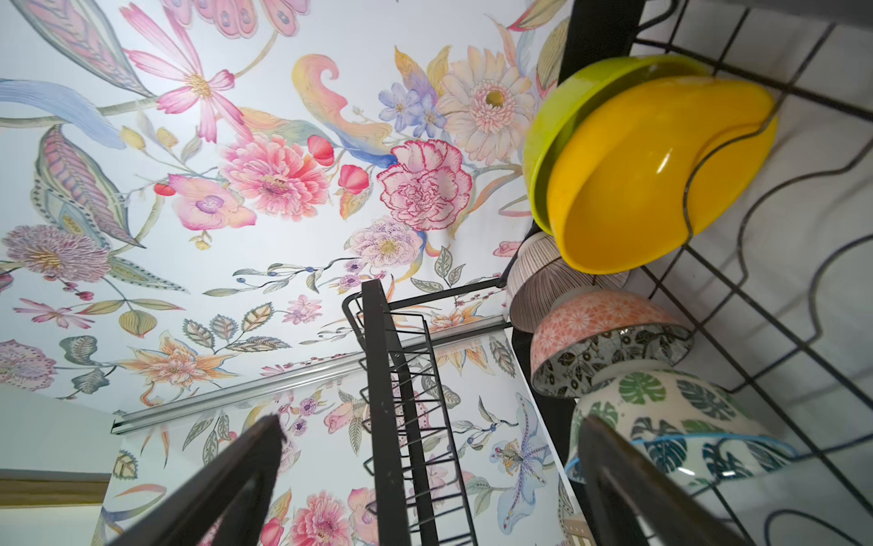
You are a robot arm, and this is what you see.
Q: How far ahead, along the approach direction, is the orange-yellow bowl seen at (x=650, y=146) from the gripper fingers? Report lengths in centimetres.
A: 12.7 centimetres
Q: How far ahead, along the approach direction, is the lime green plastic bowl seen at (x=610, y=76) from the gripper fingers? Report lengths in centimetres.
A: 11.4 centimetres
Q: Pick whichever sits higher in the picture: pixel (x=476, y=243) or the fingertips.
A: pixel (x=476, y=243)
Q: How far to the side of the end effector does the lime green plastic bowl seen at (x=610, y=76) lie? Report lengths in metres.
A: right by 0.097 metres
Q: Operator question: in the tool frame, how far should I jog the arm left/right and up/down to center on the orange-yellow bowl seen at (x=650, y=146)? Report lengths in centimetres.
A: right by 13.6 centimetres / up by 6.2 centimetres
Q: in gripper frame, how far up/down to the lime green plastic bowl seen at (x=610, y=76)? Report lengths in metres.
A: up by 0.096 metres
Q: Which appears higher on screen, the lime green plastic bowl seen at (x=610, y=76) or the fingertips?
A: the lime green plastic bowl seen at (x=610, y=76)
